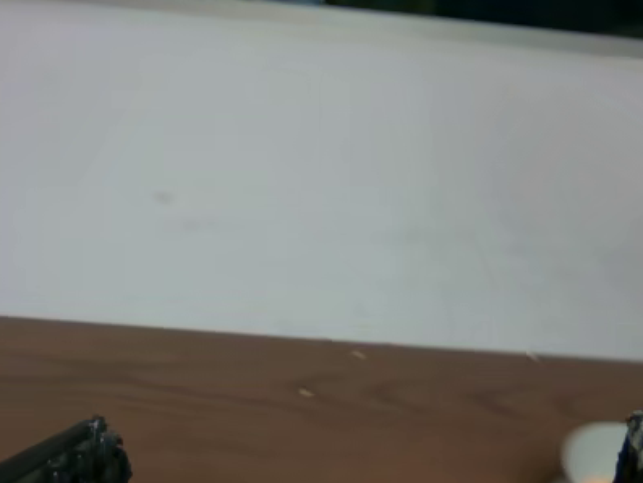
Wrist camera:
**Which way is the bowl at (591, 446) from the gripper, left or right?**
right

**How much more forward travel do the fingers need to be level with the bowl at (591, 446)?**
about 239 millimeters

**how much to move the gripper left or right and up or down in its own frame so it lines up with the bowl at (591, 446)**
171 millimeters right, then 232 millimeters down

